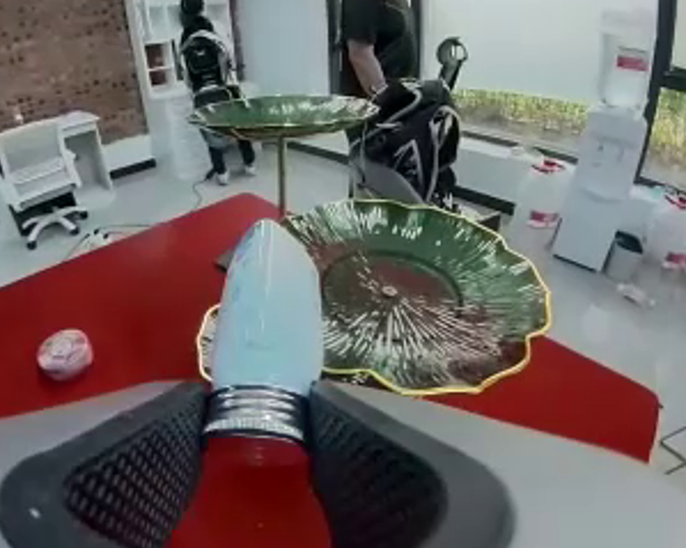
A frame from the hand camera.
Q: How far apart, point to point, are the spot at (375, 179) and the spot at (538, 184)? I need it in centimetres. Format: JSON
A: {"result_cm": 139.8}
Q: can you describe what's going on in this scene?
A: a gripper is holding a pale, rounded object with a silvery ridged band over a red table, with green scalloped dishes just beyond it. behind the table there's a bright room with a white desk and chair, a water dispenser by the windows, and a couple of people partly in view.
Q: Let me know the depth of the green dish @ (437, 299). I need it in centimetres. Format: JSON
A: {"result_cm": 23.2}
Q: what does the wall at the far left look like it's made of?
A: brown brick
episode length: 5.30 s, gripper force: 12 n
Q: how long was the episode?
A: the episode was 5.30 s long.
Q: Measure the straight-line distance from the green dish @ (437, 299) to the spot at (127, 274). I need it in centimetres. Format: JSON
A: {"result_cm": 49.3}
